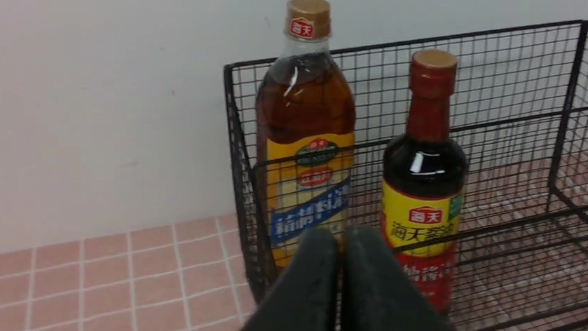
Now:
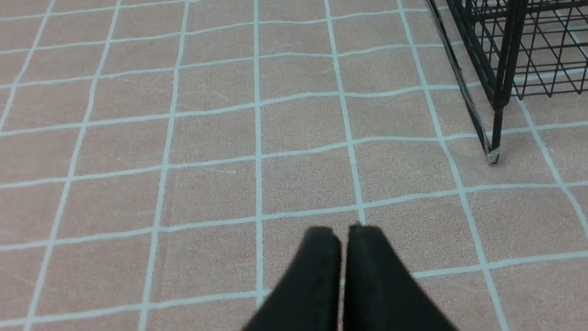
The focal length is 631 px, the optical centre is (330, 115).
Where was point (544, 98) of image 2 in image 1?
out of view
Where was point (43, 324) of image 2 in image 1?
out of view
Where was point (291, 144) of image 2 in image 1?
out of view
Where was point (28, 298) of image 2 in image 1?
out of view
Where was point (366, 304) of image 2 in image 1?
on the gripper
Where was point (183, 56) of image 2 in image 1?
out of view
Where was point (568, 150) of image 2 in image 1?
out of view
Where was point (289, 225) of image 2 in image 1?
out of view
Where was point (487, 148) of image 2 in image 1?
out of view
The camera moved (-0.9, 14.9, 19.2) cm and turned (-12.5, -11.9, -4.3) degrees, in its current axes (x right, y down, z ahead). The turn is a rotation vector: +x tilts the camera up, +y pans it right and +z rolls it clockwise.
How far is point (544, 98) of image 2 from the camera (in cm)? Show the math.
Same point in image 1: out of view, so can't triangulate
Depth by eye: about 34.7 cm
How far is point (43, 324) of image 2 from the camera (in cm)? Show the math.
Same point in image 1: out of view, so can't triangulate
Depth by eye: about 26.2 cm
